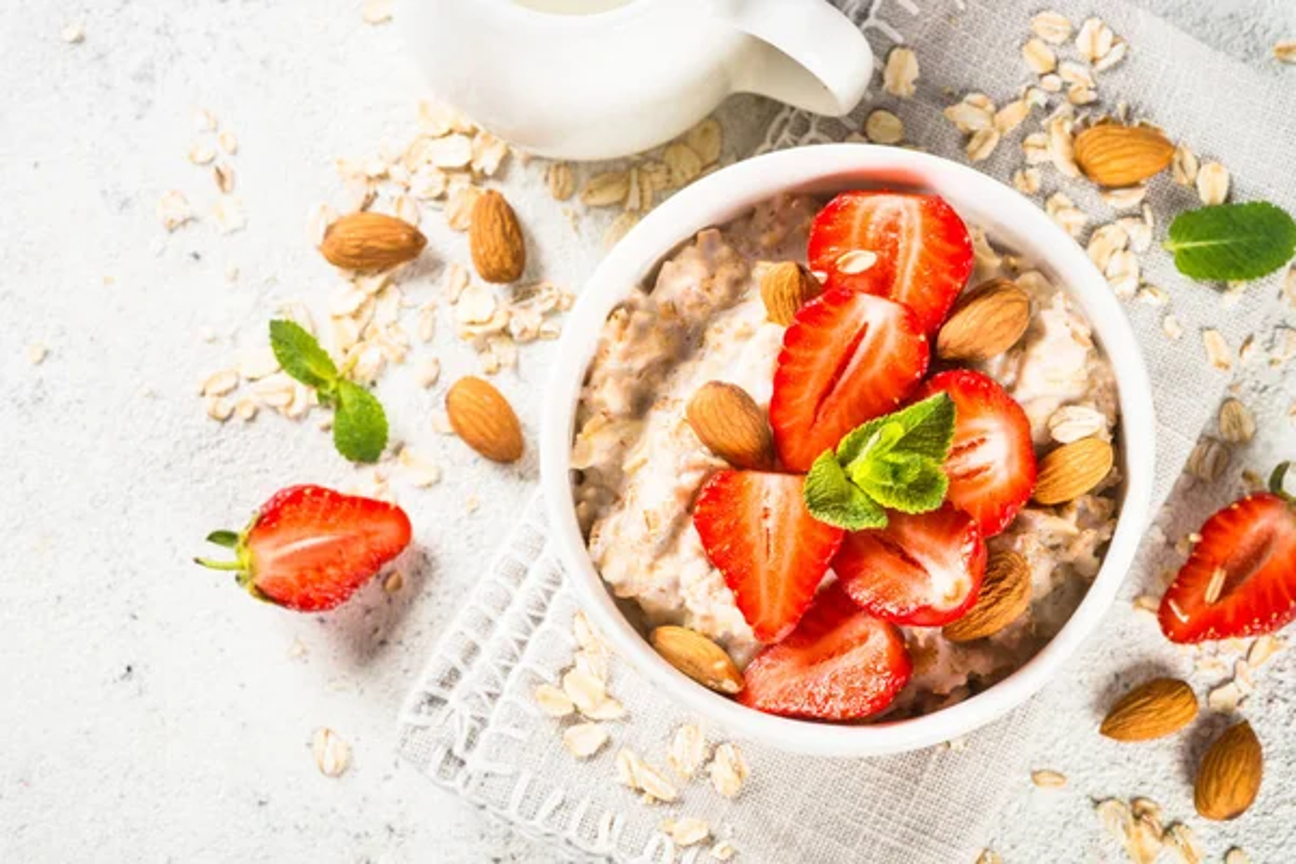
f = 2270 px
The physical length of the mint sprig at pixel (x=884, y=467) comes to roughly 3.3 cm.
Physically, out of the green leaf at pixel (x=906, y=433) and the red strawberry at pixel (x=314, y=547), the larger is the red strawberry.
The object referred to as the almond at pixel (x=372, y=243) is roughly 2.6 cm long.
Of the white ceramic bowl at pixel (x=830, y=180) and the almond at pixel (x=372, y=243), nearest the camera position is the white ceramic bowl.
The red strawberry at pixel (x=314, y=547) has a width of 3.0 cm.
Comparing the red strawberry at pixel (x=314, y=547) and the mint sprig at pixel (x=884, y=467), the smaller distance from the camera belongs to the mint sprig.
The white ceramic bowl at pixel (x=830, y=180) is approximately 12.7 cm in width.
